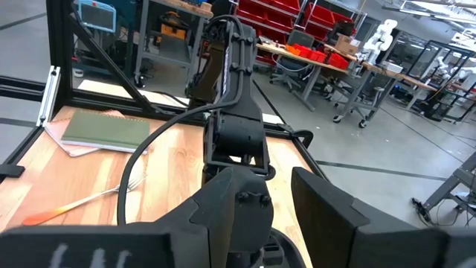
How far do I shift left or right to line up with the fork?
About 0.327 m to the left.
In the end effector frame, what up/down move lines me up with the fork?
A correction of 0.199 m down.
